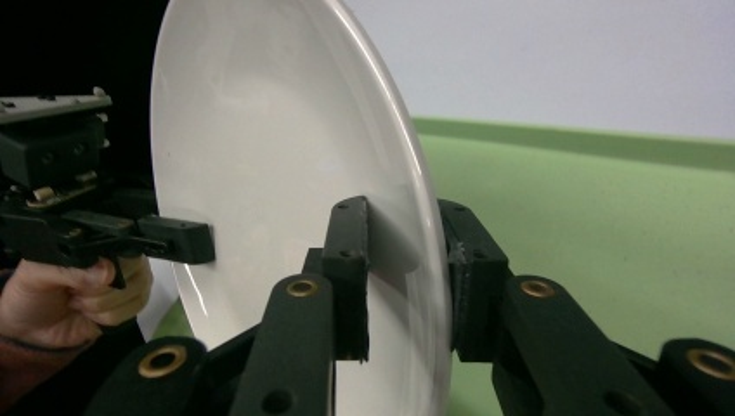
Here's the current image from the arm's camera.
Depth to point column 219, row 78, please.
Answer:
about 0.182 m
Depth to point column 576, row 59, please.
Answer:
about 0.241 m
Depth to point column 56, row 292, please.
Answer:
about 0.218 m
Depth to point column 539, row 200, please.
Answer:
about 0.193 m
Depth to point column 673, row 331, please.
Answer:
about 0.134 m
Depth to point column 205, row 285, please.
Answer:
about 0.227 m
